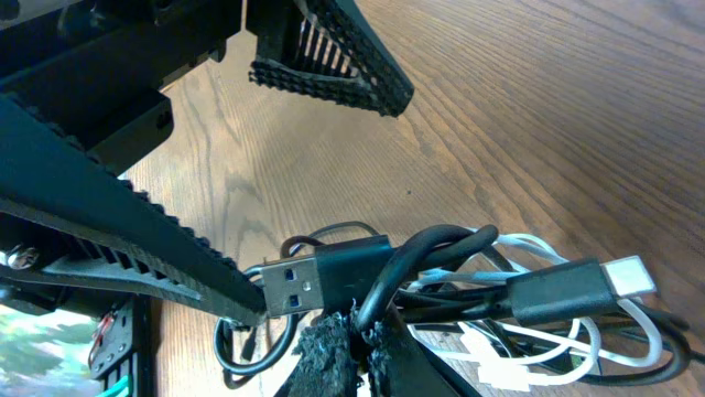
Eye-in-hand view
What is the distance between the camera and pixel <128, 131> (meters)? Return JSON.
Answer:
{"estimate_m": 0.121}
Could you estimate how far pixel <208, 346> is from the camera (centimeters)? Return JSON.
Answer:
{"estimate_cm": 37.6}
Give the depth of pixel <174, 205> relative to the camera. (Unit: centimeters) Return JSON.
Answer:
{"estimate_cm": 56.3}
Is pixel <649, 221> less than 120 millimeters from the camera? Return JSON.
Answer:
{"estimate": false}
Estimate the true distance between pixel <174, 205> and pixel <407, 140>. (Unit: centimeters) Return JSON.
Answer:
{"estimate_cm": 39.1}
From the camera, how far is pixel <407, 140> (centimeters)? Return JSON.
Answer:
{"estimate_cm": 37.9}
